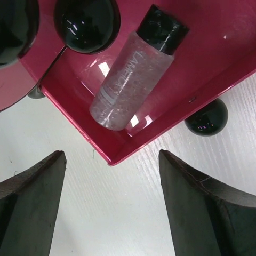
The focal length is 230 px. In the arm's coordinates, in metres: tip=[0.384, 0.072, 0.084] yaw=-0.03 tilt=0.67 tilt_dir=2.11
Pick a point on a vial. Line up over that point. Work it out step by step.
Vial: at (130, 72)
Going straight down, the gripper lands at: (142, 122)
Gap right in the picture ≈ 0.008 m, ignoring height (the point only appears left of the landing spot because of the viewpoint)
Gap up in the picture ≈ 0.051 m
Picture right, in the arm's axes = (cos(yaw), sin(yaw)) = (cos(-0.03), sin(-0.03)) = (1.000, -0.030)
Picture up, in the arm's axes = (-sin(yaw), cos(yaw)) = (0.030, 1.000)
Move = gap right × picture right + gap up × picture up = 0.008 × (1.000, -0.030) + 0.051 × (0.030, 1.000) = (0.010, 0.051) m
Goal = tip + move = (0.384, 0.072) + (0.010, 0.051) = (0.394, 0.123) m
Distance to move = √(0.010² + 0.051²) = 0.052 m
Lined up to begin with (within 0.02 m)? 0.052 ≥ 0.02, so no
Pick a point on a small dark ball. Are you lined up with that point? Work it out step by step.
Small dark ball: at (207, 118)
Going straight down, the gripper lands at: (142, 122)
Gap right in the picture ≈ 0.054 m
Gap up in the picture ≈ 0.018 m
Picture right, in the arm's axes = (cos(yaw), sin(yaw)) = (cos(-0.03), sin(-0.03)) = (1.000, -0.030)
Picture up, in the arm's axes = (-sin(yaw), cos(yaw)) = (0.030, 1.000)
Move = gap right × picture right + gap up × picture up = 0.054 × (1.000, -0.030) + 0.018 × (0.030, 1.000) = (0.055, 0.016) m
Goal = tip + move = (0.384, 0.072) + (0.055, 0.016) = (0.439, 0.088) m
Distance to move = √(0.055² + 0.016²) = 0.057 m
Lined up (within 0.02 m)? 0.057 ≥ 0.02, so no
